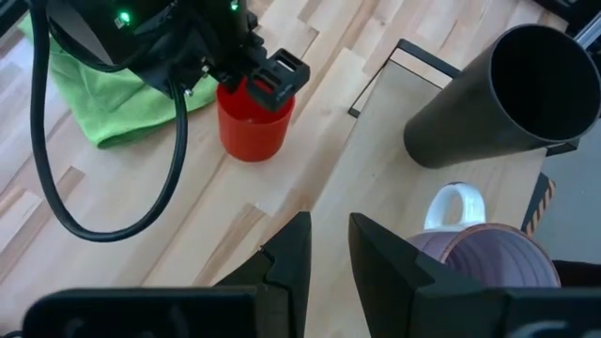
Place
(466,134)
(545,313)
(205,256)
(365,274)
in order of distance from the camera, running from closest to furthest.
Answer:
(545,313), (365,274), (466,134), (205,256)

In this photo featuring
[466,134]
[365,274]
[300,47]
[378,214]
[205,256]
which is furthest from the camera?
[300,47]

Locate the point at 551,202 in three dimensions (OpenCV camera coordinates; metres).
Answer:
(1.129, 0.137, 1.366)

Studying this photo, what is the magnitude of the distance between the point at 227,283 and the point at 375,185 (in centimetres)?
24.7

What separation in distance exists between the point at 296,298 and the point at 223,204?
37.0 cm

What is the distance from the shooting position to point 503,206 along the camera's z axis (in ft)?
1.003

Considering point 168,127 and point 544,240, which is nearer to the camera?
point 168,127

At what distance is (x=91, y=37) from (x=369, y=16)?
432 millimetres

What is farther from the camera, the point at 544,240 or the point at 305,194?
the point at 544,240

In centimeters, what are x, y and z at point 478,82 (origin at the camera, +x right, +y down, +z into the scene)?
(10.8, -5.6, 18.6)

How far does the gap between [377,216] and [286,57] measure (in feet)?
0.546

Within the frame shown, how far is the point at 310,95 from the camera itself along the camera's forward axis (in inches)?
18.01

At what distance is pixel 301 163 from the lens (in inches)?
17.26

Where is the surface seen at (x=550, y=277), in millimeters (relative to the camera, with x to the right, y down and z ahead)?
(157, 67, 191)

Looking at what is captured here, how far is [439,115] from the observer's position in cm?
23.8

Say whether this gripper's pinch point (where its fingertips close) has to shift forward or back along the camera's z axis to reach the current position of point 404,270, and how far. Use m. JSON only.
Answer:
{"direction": "back", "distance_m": 0.045}

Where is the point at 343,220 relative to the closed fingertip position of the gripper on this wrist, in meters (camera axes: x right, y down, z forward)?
(0.027, 0.026, 0.174)

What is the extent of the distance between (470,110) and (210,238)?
338 mm

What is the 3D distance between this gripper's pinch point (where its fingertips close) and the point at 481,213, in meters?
0.149

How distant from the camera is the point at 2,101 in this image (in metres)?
0.401

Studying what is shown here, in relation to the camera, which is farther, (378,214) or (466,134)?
(378,214)

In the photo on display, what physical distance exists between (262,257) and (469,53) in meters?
0.566

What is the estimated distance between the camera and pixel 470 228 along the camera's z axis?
0.619ft

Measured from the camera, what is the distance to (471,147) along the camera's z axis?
8.54 inches

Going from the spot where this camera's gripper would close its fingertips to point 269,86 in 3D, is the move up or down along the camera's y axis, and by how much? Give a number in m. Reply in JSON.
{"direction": "up", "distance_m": 0.090}

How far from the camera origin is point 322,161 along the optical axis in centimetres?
44.3

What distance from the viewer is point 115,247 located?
0.389 meters
